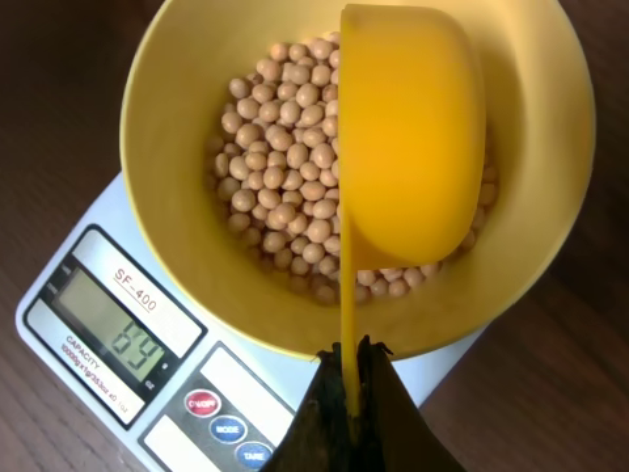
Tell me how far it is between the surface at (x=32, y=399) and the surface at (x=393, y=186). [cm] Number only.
20.2
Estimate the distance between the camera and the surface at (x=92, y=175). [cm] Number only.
20.9
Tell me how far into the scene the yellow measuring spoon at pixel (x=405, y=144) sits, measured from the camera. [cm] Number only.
8.8
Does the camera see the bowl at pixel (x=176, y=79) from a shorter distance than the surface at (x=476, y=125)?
no
